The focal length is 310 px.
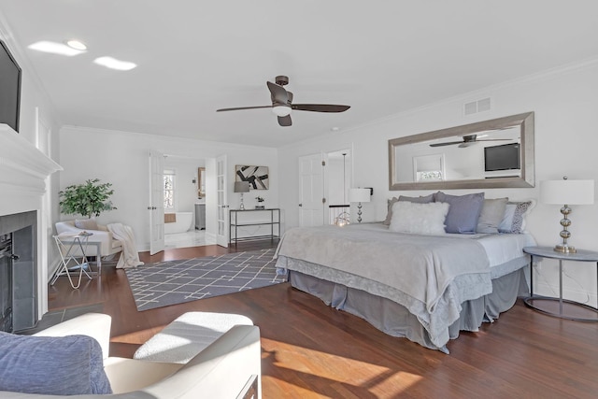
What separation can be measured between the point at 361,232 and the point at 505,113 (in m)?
2.23

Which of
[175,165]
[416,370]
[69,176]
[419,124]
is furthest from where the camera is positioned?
[175,165]

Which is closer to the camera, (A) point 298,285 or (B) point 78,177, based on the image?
(A) point 298,285

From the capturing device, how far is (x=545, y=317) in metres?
2.76

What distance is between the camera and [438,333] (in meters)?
2.14

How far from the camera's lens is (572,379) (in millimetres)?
1832

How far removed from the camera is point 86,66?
2986 mm

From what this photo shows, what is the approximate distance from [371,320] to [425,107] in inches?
124

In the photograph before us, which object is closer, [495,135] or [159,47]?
[159,47]

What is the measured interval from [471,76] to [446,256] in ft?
7.18

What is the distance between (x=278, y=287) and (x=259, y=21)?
2.79 meters

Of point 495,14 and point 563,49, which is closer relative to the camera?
point 495,14

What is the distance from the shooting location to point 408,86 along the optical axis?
3.59 meters

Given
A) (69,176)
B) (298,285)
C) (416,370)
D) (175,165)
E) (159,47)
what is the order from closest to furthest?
(416,370) < (159,47) < (298,285) < (69,176) < (175,165)

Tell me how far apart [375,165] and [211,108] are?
2.76 metres

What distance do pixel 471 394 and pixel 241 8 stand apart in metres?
2.79

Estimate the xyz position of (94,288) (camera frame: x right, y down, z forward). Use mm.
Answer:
(-2508, 1090, 3754)

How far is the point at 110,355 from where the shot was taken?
85.8 inches

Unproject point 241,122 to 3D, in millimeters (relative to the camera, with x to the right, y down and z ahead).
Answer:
(-978, -1303, 5199)

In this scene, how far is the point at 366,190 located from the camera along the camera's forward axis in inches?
196

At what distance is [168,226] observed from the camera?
9289 mm

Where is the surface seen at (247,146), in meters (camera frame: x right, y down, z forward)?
(-1.26, -1.29, 7.41)

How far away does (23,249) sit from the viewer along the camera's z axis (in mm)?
2527
